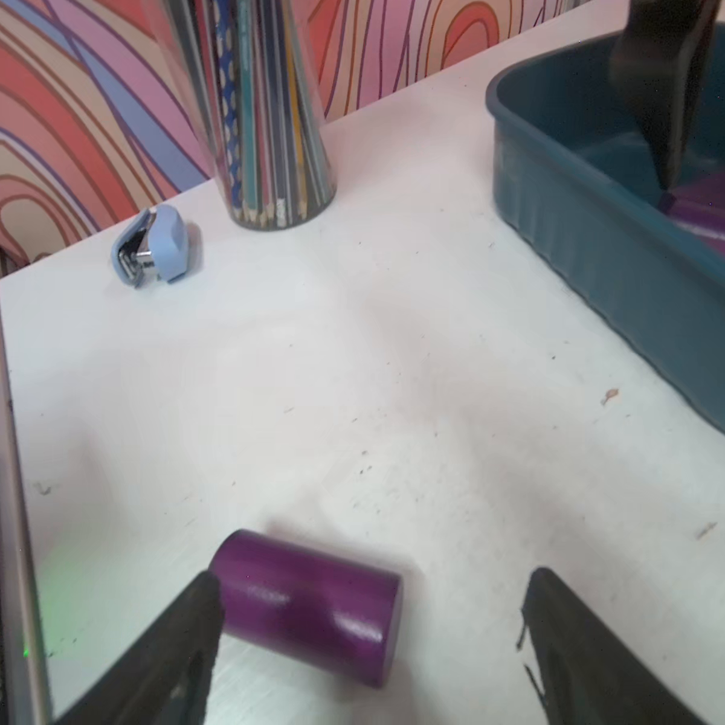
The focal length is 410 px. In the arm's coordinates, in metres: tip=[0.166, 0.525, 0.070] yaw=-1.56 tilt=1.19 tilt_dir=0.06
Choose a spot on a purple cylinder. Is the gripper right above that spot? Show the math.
Purple cylinder: at (307, 605)
Where the gripper would land: (386, 624)
Offset right in the image ≈ -0.024 m
Offset up in the image ≈ 0.004 m
Image right, in the arm's axes = (cos(yaw), sin(yaw)) = (cos(-1.56), sin(-1.56)) = (0.011, -1.000)
Image up, in the arm's axes = (-sin(yaw), cos(yaw)) = (1.000, 0.011)
Move = offset right · image right + offset up · image up = -0.024 · (0.011, -1.000) + 0.004 · (1.000, 0.011) = (0.004, 0.024) m
New position = tip + move = (0.166, 0.525) + (0.004, 0.024) = (0.170, 0.549) m
Distance to move = √(0.004² + 0.024²) = 0.024 m
Lined up (within 0.02 m)? 0.024 ≥ 0.02, so no
